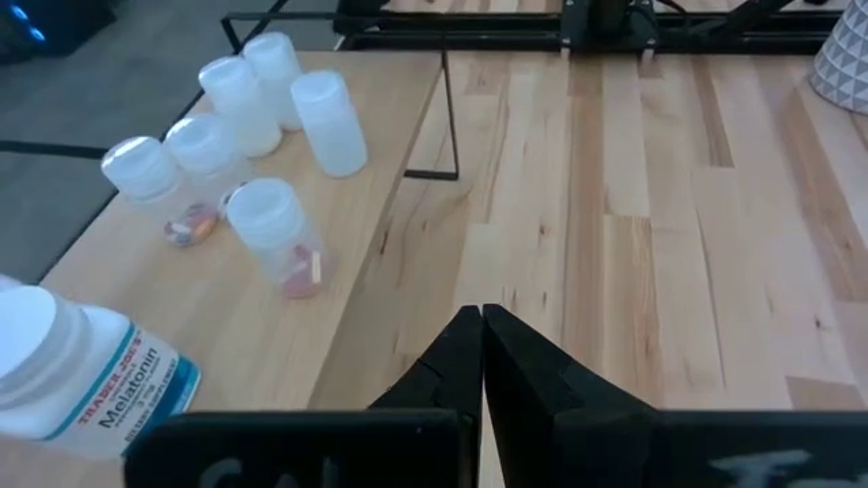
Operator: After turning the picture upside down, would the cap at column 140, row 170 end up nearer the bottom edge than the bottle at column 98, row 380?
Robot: yes
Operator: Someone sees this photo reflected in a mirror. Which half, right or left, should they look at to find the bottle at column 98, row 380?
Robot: right
